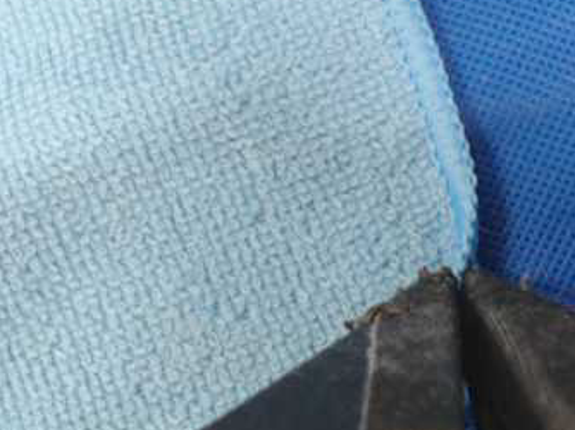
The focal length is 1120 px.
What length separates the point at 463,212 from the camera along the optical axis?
159mm

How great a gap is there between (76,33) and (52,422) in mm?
58

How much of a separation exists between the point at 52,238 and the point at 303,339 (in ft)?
0.13

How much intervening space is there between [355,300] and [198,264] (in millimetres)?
23

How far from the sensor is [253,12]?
6.67 inches

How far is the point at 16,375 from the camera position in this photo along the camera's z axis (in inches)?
6.46

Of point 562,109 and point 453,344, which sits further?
point 562,109

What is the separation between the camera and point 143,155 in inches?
6.57

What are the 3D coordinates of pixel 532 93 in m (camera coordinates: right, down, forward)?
(0.036, -0.018, 0.165)

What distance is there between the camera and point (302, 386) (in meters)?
0.11

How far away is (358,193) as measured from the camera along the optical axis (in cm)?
16.4

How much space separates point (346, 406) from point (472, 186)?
0.07 m

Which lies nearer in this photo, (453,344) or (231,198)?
(453,344)

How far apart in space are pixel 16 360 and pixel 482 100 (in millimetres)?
78

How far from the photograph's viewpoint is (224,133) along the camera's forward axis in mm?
167

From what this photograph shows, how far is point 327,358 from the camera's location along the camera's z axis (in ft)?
0.36

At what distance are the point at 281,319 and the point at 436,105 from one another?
3.8cm

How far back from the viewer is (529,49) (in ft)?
0.55

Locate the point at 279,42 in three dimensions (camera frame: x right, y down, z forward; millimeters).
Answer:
(-1, -26, 168)

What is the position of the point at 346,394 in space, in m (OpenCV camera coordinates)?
(0.005, 0.016, 0.100)
